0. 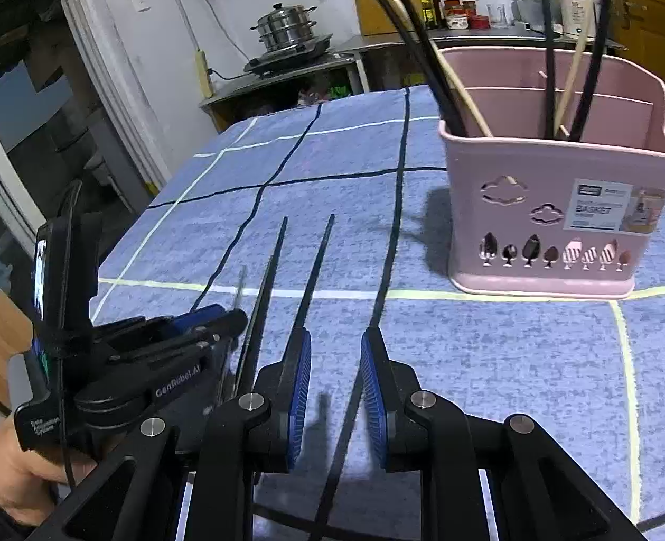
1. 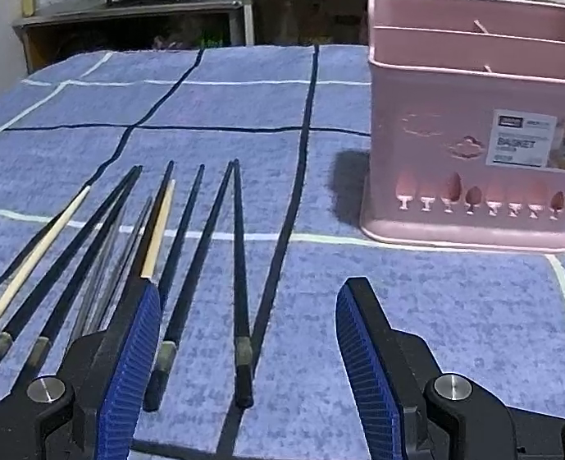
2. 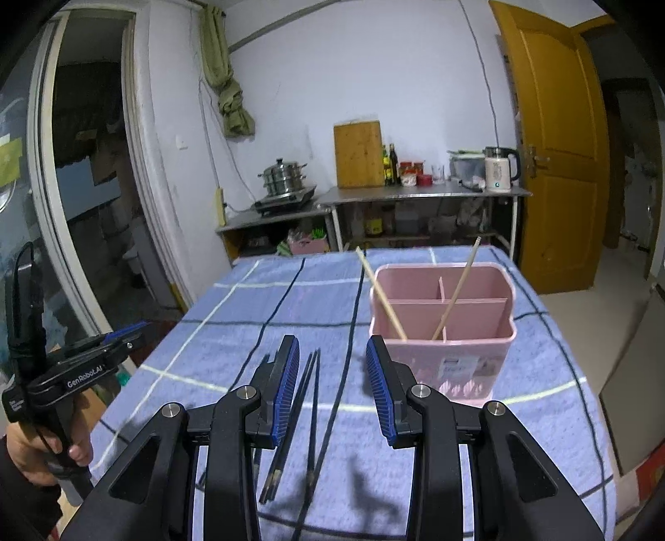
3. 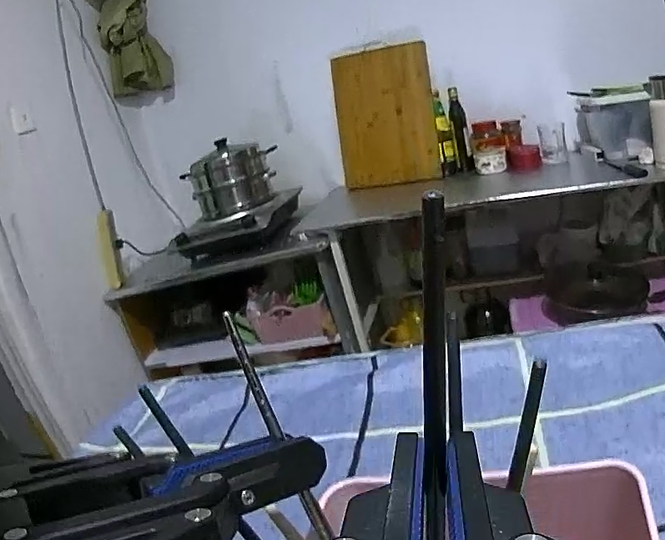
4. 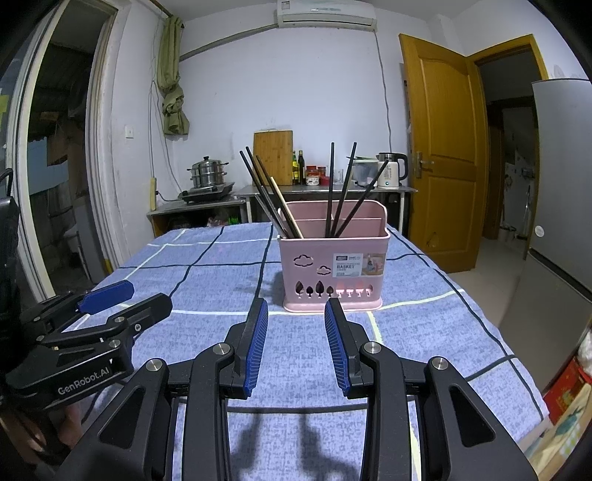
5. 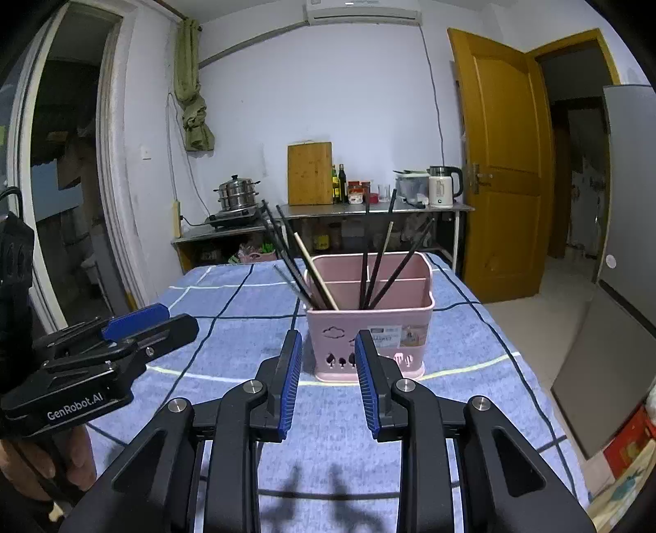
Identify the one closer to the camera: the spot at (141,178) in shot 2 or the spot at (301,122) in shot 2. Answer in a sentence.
The nearer to the camera, of the spot at (141,178) in shot 2 and the spot at (301,122) in shot 2, is the spot at (141,178) in shot 2.

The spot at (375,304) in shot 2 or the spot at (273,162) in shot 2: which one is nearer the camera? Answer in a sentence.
For the spot at (375,304) in shot 2 versus the spot at (273,162) in shot 2, closer to the camera is the spot at (375,304) in shot 2.

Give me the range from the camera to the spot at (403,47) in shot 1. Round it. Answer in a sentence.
The spot at (403,47) in shot 1 has a depth from the camera of 11 inches.

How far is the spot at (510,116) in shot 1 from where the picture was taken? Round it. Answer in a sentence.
The spot at (510,116) in shot 1 appears at a camera distance of 10 inches.

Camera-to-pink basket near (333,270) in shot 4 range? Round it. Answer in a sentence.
Seen from the camera, the pink basket near (333,270) in shot 4 lies at a depth of 12 inches.

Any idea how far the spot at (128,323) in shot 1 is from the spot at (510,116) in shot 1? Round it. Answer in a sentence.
The distance from the spot at (128,323) in shot 1 to the spot at (510,116) in shot 1 is 9 inches.

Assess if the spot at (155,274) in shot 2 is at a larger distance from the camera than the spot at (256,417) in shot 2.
Yes.

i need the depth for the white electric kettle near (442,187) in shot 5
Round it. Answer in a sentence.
From where the picture was taken, the white electric kettle near (442,187) in shot 5 is about 48 inches away.

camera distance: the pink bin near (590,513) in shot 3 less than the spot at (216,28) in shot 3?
Yes.

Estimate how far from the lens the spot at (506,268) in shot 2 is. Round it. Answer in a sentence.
The spot at (506,268) in shot 2 is at a depth of 18 inches.

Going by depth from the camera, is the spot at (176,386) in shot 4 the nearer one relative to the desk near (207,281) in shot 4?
Yes.

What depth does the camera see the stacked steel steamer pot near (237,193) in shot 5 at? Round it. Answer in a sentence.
The distance between the camera and the stacked steel steamer pot near (237,193) in shot 5 comes out to 56 inches.

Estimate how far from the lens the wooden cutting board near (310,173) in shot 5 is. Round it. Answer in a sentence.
The distance from the camera to the wooden cutting board near (310,173) in shot 5 is 63 inches.

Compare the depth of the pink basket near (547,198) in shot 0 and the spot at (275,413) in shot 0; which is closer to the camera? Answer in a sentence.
Between the pink basket near (547,198) in shot 0 and the spot at (275,413) in shot 0, the one more in the foreground is the spot at (275,413) in shot 0.

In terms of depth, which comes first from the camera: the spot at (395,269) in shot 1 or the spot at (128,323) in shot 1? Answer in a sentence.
Comparing the spot at (395,269) in shot 1 with the spot at (128,323) in shot 1, the nearer to the camera is the spot at (128,323) in shot 1.

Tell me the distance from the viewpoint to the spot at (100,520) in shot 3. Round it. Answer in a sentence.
The distance between the camera and the spot at (100,520) in shot 3 comes out to 4 inches.

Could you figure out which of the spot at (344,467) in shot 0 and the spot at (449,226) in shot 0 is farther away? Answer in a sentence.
Comparing how far the spot at (344,467) in shot 0 and the spot at (449,226) in shot 0 are from the camera, the farther is the spot at (449,226) in shot 0.

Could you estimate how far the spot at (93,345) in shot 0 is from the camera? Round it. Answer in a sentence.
The spot at (93,345) in shot 0 lies at roughly 5 inches from the camera.

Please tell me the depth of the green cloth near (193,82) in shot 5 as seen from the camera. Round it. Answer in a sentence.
Relative to the camera, the green cloth near (193,82) in shot 5 sits at a depth of 46 inches.

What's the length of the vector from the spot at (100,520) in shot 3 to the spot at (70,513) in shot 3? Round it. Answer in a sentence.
The spot at (100,520) in shot 3 and the spot at (70,513) in shot 3 are 2 inches apart.

